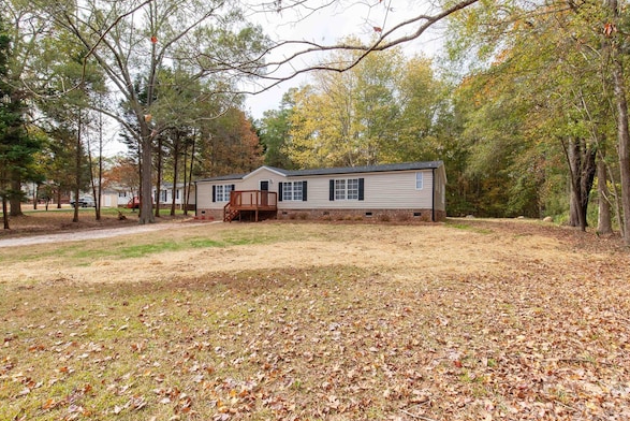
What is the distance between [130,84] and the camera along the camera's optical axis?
17.0 metres

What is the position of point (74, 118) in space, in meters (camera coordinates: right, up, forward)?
(-13.08, 4.99, 16.95)

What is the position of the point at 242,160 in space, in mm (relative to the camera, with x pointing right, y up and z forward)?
(-7004, 4773, 30086)

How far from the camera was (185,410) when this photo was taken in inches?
94.4

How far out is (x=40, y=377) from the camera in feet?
9.16

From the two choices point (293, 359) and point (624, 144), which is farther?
point (624, 144)

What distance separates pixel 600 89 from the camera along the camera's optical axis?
29.1 feet

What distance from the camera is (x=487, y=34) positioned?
736 centimetres

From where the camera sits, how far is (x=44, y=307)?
4.44 metres

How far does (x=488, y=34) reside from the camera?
739cm

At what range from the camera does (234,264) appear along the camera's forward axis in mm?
7013

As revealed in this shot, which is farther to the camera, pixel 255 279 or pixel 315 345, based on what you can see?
pixel 255 279

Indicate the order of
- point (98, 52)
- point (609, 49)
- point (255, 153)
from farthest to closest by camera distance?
point (255, 153) > point (98, 52) > point (609, 49)

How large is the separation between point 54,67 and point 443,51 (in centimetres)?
1674

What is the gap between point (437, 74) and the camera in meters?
22.9

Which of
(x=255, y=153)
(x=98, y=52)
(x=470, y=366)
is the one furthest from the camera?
(x=255, y=153)

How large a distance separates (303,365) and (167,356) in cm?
139

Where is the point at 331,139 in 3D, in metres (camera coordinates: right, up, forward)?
(1.19, 5.36, 23.73)

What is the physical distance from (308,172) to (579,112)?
12762 mm

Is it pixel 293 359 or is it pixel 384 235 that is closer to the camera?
pixel 293 359

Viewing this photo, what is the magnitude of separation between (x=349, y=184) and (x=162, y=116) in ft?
34.3

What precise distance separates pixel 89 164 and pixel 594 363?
2667 cm

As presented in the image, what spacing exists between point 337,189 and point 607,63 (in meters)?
12.4
